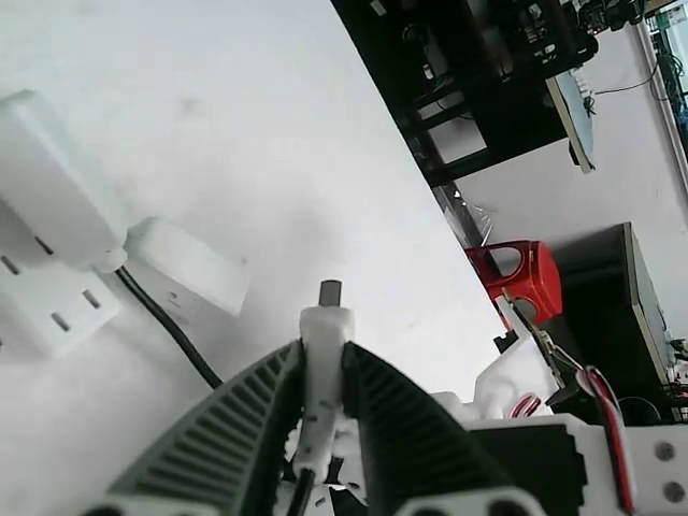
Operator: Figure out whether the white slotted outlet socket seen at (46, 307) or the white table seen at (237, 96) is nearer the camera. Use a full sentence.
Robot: Looking at the white table seen at (237, 96) and the white slotted outlet socket seen at (46, 307), the camera sits closer to the white slotted outlet socket.
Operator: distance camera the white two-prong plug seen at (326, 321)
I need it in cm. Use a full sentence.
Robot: The distance between the lens and the white two-prong plug seen at (326, 321) is 12.0cm.
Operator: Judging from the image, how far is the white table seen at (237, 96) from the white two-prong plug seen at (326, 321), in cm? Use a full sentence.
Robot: A string stretched from the white table seen at (237, 96) to the white two-prong plug seen at (326, 321) would measure 16.7cm.
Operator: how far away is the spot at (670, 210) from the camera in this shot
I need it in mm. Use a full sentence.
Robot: The spot at (670, 210) is at a depth of 1719mm.
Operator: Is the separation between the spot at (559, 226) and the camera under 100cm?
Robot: No
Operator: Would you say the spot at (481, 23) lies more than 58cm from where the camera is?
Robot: Yes
